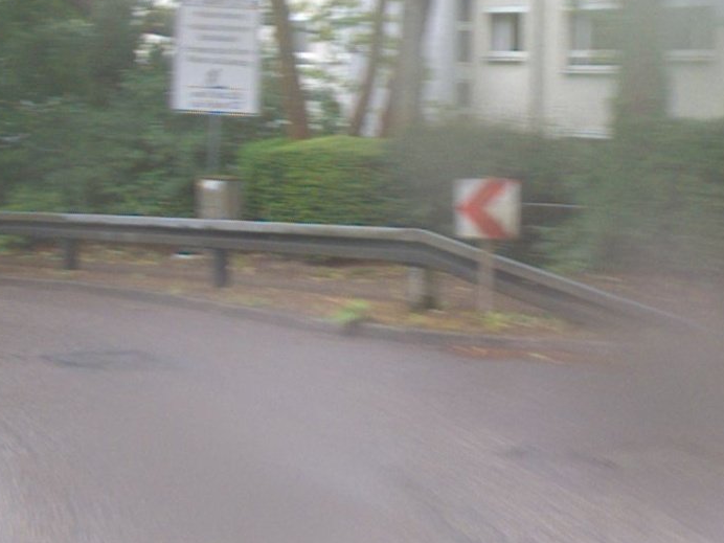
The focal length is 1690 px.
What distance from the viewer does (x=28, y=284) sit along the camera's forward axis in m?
22.5

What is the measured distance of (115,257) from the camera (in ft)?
82.7

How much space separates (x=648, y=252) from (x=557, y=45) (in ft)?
63.6

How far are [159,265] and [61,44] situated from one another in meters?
4.56

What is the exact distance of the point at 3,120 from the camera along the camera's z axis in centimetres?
2817

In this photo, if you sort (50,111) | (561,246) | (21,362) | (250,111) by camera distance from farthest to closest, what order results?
(50,111) → (250,111) → (561,246) → (21,362)

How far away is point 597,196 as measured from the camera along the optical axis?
60.2ft

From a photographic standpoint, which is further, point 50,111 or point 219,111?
point 50,111

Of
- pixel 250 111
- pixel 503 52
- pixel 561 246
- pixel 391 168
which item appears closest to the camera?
pixel 561 246

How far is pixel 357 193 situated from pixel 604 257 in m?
4.33

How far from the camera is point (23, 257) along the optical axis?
2668 centimetres

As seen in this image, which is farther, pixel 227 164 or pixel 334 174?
pixel 227 164

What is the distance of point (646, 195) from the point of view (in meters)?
17.3

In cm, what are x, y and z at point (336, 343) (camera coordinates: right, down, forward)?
(-22, 60, 1494)

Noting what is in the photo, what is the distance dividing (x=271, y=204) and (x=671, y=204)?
6629 millimetres

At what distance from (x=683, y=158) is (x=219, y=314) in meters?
5.09

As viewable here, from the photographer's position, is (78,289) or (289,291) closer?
(289,291)

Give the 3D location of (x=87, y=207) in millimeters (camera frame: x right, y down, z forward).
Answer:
(-4188, -942, 26563)

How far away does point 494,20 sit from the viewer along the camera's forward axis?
38.5 meters

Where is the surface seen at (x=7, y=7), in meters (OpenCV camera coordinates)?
(-5.81, -4.16, 28.52)

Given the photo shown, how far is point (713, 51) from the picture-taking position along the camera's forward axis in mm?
32697

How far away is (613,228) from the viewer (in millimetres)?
17642

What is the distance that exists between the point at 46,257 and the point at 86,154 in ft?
5.31
